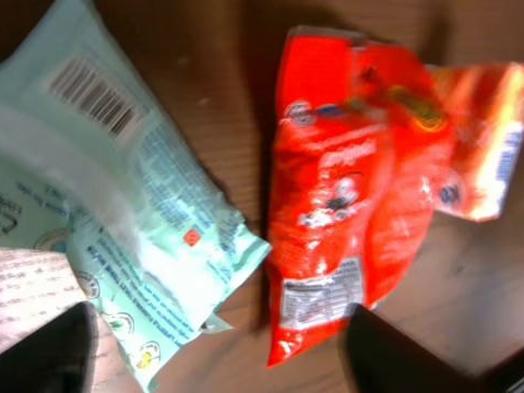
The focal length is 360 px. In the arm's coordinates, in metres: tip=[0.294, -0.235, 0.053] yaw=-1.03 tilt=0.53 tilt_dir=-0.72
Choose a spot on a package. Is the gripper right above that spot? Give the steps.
Package: at (364, 142)
Going straight down, the gripper lands at: (164, 266)
Gap right in the picture ≈ 0.075 m
Gap up in the picture ≈ 0.041 m
Picture right, in the arm's axes = (cos(yaw), sin(yaw)) = (cos(-1.03), sin(-1.03)) = (0.515, -0.857)
Picture up, in the arm's axes = (-sin(yaw), cos(yaw)) = (0.857, 0.515)
Move = gap right × picture right + gap up × picture up = 0.075 × (0.515, -0.857) + 0.041 × (0.857, 0.515) = (0.074, -0.043) m
Target = tip + move = (0.294, -0.235) + (0.074, -0.043) = (0.368, -0.278) m
Length of the move = √(0.074² + (-0.043)²) = 0.086 m
Lined up (within 0.02 m)? 0.086 ≥ 0.02, so no
